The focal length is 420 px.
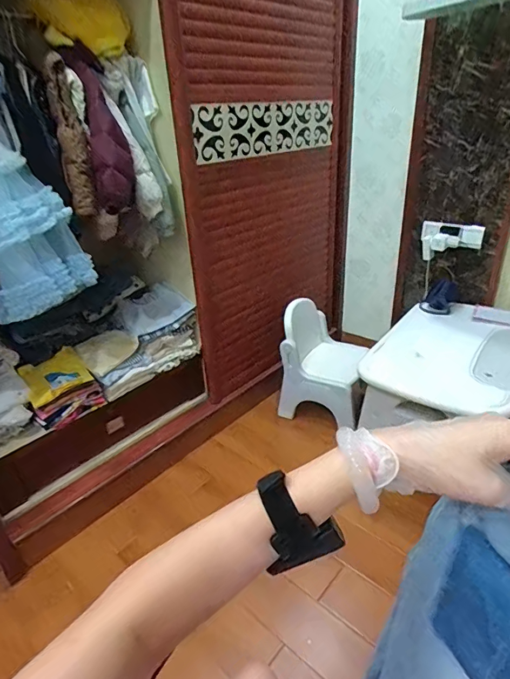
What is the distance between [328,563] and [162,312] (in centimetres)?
107.5

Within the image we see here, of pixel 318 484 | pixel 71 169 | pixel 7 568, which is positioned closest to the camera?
pixel 318 484

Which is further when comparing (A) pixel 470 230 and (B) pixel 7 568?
(A) pixel 470 230

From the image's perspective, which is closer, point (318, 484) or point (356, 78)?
point (318, 484)

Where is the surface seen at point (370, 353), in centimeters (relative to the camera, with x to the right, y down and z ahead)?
(42.5, 5.1, 156.0)

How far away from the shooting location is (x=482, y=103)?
1.559 metres

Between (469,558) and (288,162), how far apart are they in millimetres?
1689

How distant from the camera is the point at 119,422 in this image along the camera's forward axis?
1.601 metres

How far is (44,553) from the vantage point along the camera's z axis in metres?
1.388

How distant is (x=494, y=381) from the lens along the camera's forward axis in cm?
132.1

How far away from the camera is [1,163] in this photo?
3.478 ft

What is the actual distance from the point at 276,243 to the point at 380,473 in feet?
5.485

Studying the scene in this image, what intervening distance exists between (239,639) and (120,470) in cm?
69.4

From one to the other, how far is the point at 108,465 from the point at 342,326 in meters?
1.407

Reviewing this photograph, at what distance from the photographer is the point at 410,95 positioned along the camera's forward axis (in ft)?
5.977

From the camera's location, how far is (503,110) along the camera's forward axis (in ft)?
4.998

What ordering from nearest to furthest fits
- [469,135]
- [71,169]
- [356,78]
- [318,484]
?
[318,484]
[71,169]
[469,135]
[356,78]

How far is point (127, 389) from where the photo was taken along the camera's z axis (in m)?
1.542

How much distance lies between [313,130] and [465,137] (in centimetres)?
59.8

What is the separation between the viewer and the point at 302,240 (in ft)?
6.588

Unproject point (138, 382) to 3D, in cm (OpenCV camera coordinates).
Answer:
(-43.2, 16.1, 156.2)

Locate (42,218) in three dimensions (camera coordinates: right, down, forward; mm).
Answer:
(-557, -316, 1109)
